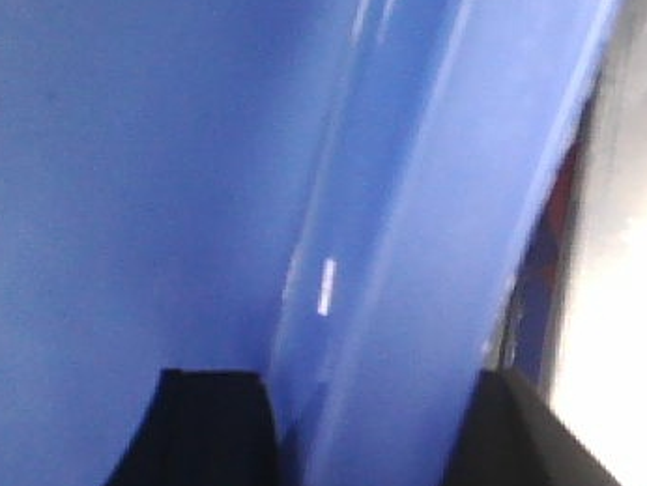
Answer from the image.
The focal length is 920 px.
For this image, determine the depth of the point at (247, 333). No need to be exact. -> Around 0.16 metres
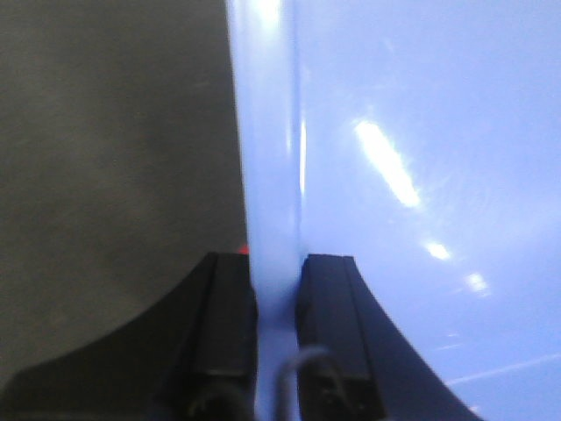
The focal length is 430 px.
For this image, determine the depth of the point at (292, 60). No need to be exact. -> Around 0.11 metres
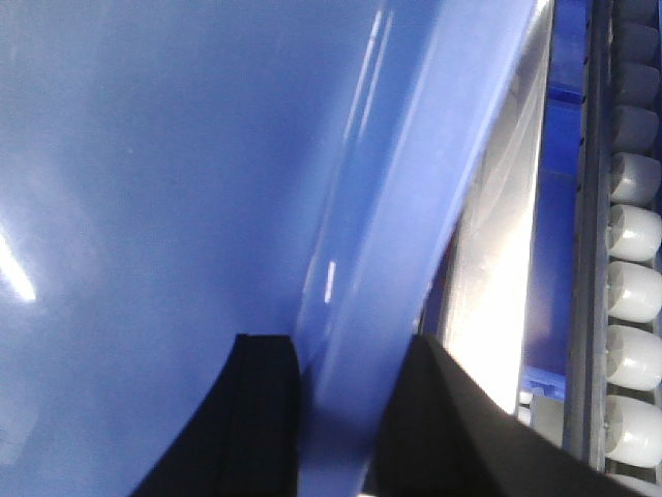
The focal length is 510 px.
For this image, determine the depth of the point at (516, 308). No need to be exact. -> Around 0.23 metres
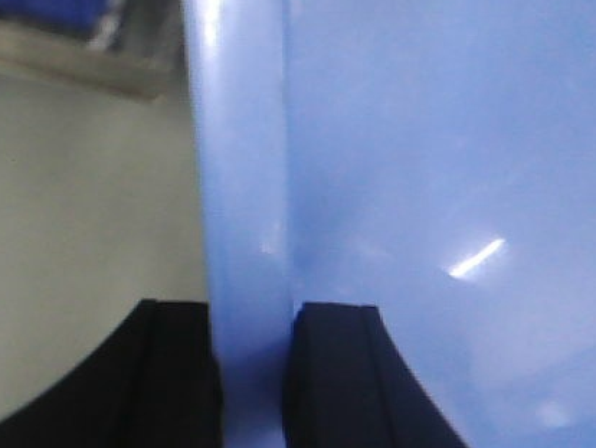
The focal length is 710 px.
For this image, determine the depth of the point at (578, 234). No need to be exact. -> Around 0.16 metres
